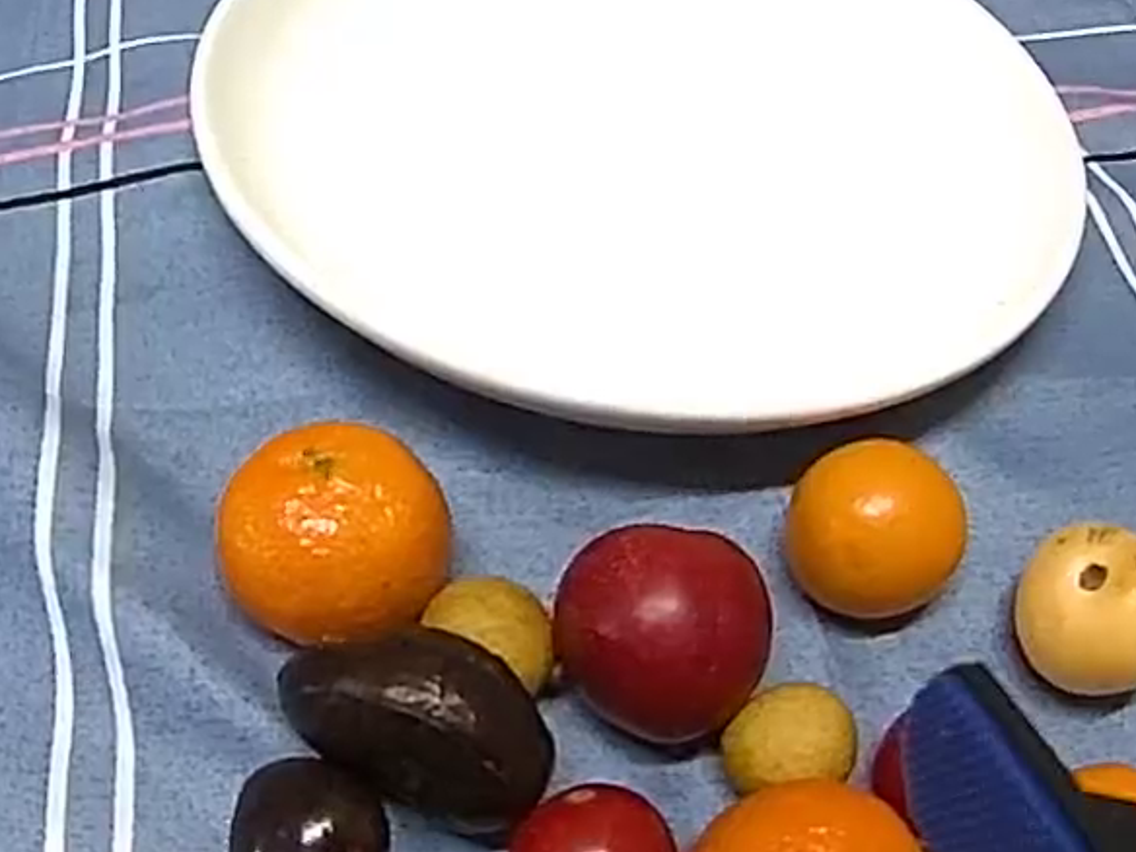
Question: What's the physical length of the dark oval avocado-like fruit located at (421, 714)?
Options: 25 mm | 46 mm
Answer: 46 mm

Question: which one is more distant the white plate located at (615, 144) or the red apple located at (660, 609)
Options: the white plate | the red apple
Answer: the white plate

